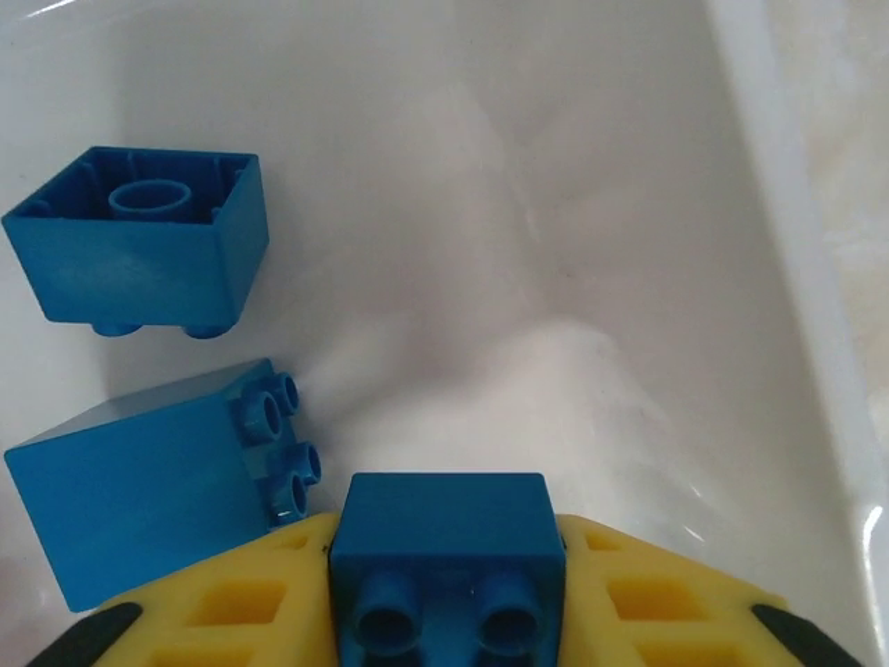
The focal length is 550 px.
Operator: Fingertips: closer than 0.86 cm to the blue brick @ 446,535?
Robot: no
